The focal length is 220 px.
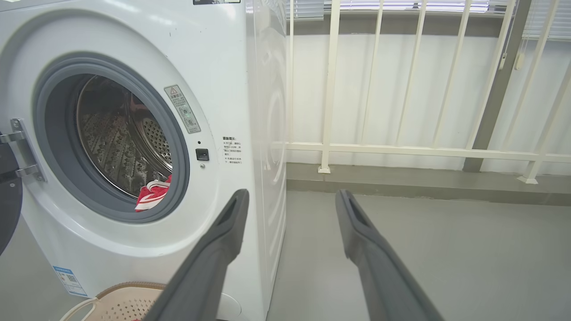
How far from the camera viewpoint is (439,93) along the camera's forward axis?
1.164 meters

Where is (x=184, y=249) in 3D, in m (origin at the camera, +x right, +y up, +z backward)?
(-0.212, -0.154, -0.466)

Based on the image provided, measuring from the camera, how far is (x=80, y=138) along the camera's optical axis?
512 mm

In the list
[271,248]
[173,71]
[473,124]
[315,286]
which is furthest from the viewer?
[473,124]

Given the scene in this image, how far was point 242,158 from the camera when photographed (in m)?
0.367

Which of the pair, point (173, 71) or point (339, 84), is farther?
point (339, 84)

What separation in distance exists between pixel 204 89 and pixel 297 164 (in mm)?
1139

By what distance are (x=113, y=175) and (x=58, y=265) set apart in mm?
277

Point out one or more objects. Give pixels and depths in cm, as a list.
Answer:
- white railing [401, 151]: 125.3 cm
- low kerb [424, 180]: 122.7 cm

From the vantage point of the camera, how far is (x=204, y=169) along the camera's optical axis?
1.336 feet

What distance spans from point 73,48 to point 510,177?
1933 mm

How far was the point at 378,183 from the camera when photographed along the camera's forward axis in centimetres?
119.3

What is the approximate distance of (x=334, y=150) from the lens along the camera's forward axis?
4.273 ft

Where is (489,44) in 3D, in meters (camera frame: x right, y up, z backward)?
(1.076, 0.696, -1.074)

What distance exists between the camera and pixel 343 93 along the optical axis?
1244mm

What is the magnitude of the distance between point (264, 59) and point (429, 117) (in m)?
1.204

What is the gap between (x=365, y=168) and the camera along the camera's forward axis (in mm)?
1398

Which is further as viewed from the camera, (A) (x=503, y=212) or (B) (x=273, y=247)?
(A) (x=503, y=212)
